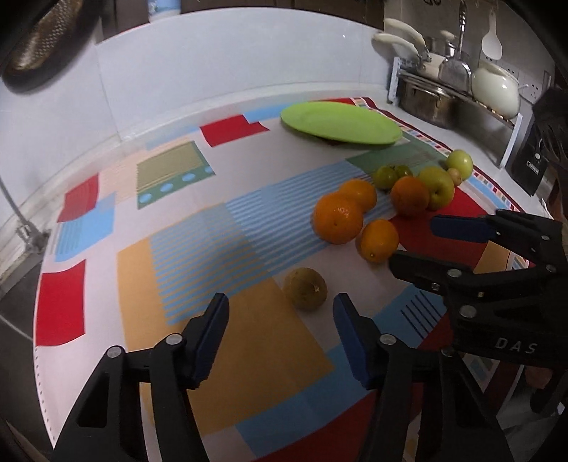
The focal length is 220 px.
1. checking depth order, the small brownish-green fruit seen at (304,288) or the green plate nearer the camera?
the small brownish-green fruit
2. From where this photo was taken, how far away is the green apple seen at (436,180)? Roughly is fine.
18 cm
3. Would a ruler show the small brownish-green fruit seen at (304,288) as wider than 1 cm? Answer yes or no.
yes
